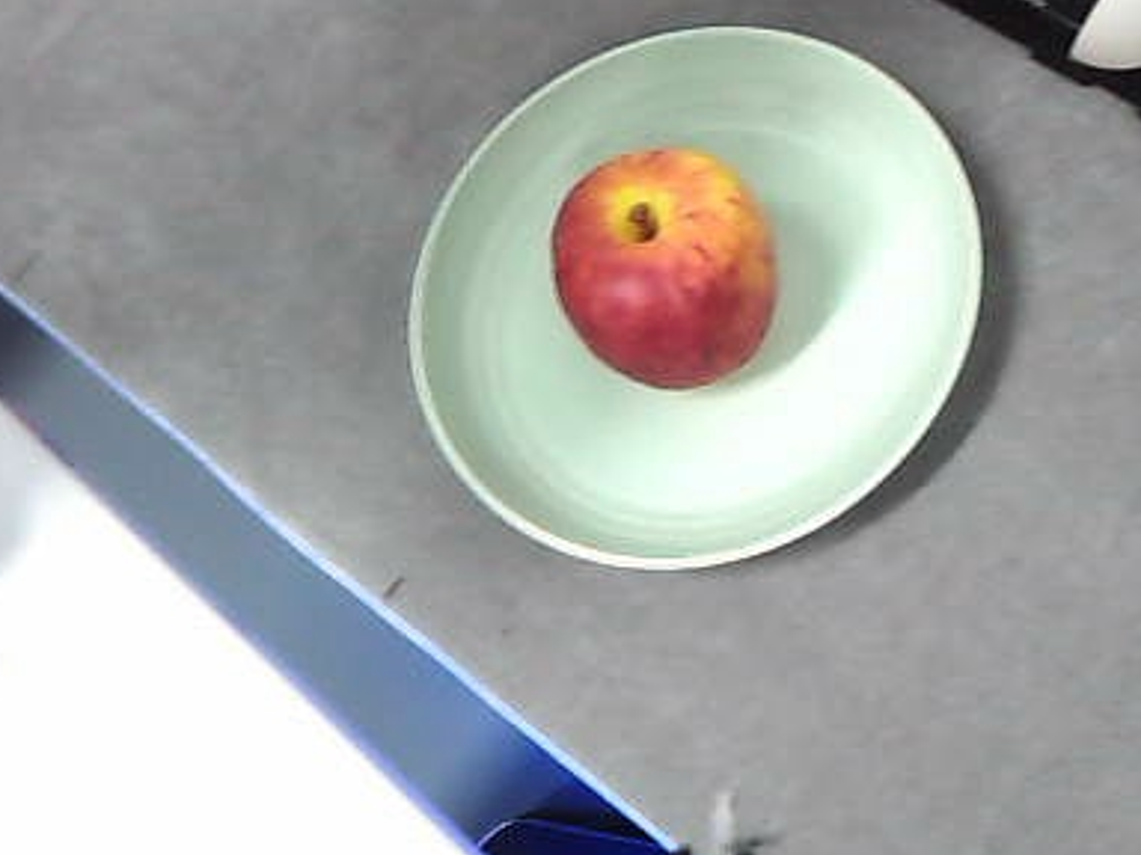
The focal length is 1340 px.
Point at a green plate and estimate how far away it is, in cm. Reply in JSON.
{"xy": [872, 274], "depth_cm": 46.2}
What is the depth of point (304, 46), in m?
0.540
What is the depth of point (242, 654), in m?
0.482
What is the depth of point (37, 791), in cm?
48.2
